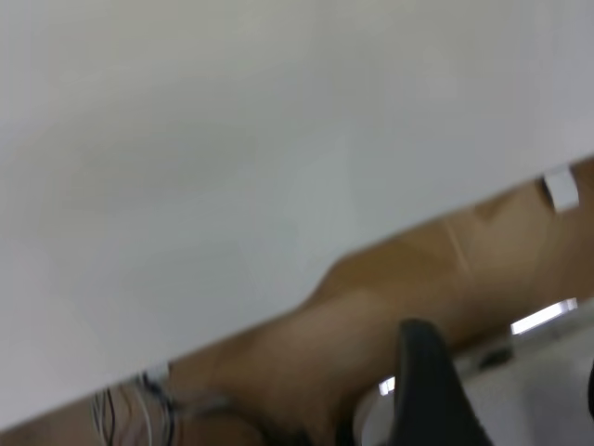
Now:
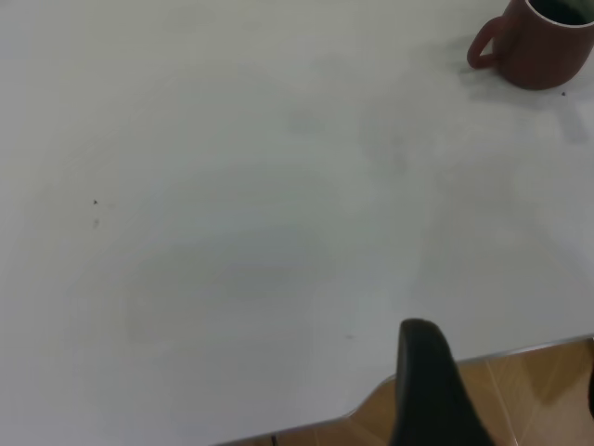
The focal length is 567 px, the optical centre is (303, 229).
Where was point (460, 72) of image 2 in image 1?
out of view
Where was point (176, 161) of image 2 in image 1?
[55, 57]
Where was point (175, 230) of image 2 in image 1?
[74, 143]
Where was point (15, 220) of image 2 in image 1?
out of view
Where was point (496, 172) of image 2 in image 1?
[423, 17]
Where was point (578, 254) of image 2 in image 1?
[515, 98]
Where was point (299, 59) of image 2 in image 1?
out of view
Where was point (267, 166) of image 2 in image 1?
[165, 48]
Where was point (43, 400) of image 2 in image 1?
out of view
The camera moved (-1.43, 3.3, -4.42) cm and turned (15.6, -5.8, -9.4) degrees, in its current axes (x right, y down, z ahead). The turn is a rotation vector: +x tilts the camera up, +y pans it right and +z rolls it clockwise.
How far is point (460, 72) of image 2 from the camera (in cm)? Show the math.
Same point in image 1: out of view, so can't triangulate
Depth ≈ 60.9 cm
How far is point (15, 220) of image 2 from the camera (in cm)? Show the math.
Same point in image 1: out of view, so can't triangulate
Depth ≈ 52.9 cm
